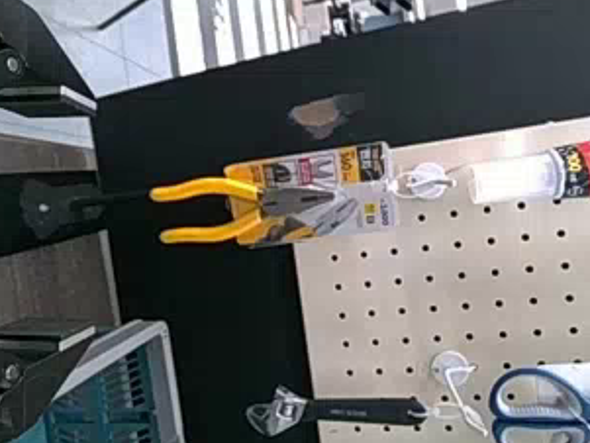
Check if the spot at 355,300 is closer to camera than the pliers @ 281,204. no
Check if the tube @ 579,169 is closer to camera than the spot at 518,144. yes
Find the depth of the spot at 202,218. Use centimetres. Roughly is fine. 52 centimetres
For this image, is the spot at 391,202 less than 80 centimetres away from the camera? yes
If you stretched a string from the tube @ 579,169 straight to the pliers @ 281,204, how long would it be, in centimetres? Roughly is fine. 21 centimetres
